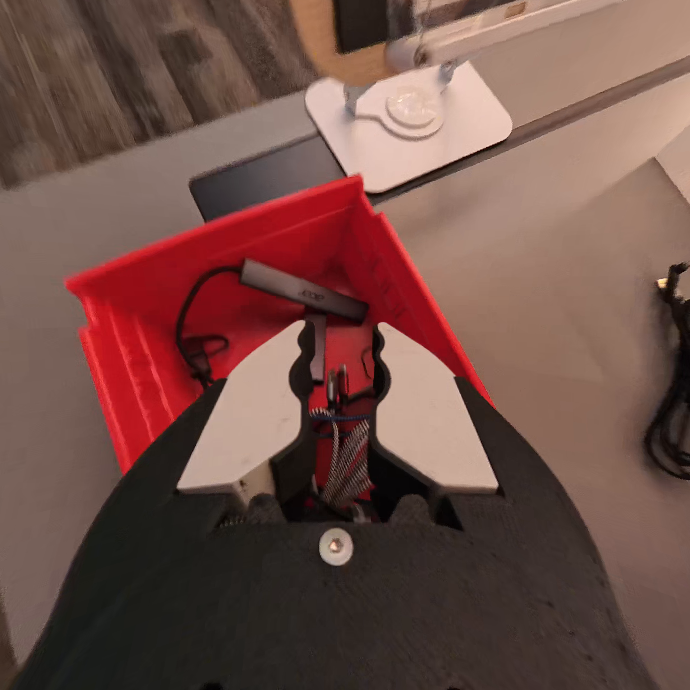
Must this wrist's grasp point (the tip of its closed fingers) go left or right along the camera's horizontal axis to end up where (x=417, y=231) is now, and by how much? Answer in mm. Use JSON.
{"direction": "right", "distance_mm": 81}

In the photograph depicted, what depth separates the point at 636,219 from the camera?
13.58 inches

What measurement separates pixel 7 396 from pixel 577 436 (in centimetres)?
53.7

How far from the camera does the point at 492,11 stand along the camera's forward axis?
0.204 m

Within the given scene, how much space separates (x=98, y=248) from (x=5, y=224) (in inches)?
3.91

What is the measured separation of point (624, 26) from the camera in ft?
1.370

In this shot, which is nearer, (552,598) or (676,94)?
(552,598)

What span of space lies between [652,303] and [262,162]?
0.465 metres

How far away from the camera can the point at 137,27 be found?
129.2 centimetres

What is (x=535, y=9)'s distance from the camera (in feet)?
0.702

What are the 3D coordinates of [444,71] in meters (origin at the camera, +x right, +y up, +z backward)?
(0.125, 0.343, -0.363)

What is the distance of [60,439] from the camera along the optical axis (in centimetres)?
25.8

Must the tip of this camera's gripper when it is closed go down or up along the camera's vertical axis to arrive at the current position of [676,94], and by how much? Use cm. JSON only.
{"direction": "up", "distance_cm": 33.2}

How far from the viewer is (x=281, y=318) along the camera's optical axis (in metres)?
0.291

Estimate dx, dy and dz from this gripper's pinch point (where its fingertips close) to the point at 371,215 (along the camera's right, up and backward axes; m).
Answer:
(0.020, 0.087, -0.072)

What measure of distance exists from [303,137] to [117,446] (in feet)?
1.186

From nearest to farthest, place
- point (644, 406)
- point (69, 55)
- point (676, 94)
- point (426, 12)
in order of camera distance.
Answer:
point (426, 12) < point (644, 406) < point (676, 94) < point (69, 55)

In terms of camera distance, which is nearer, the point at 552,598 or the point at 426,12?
the point at 552,598

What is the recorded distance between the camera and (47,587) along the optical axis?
0.767 feet

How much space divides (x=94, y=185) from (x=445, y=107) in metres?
0.418

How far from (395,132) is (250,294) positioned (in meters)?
0.263

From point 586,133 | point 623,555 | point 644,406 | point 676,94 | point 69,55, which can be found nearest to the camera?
point 623,555

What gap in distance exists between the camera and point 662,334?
0.313m

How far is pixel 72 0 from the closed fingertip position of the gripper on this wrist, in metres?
2.295

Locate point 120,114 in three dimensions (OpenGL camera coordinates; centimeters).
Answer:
(-92.4, 94.6, -119.0)

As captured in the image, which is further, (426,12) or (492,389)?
(492,389)

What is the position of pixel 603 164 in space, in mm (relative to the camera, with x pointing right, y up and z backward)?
(323, 225, -361)
